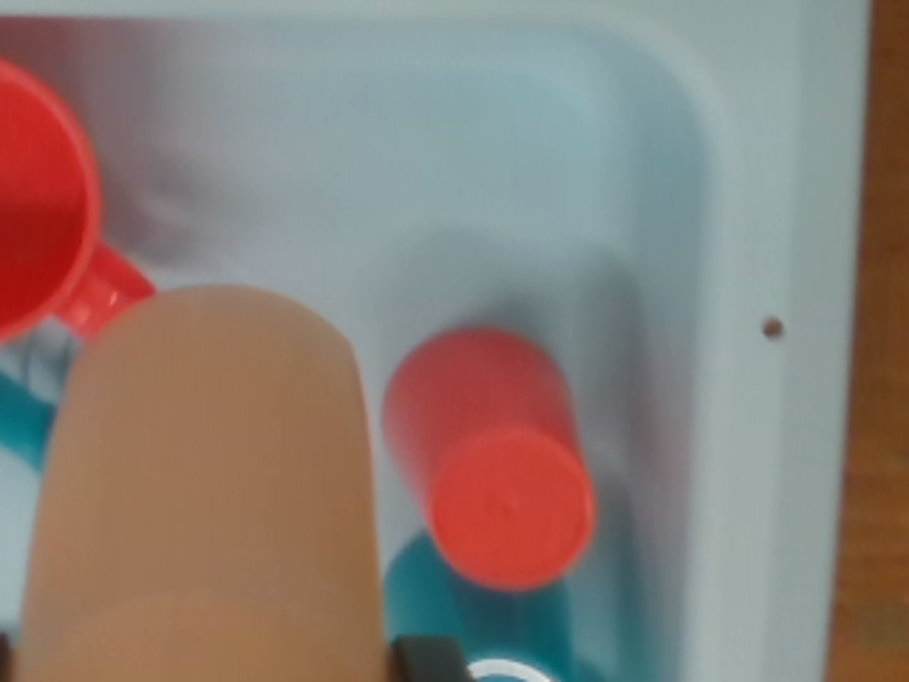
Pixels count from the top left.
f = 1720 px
(1) is the red plastic cup @ (482, 437) thinner than 0.05m across
A: No B: Yes
Solution: B
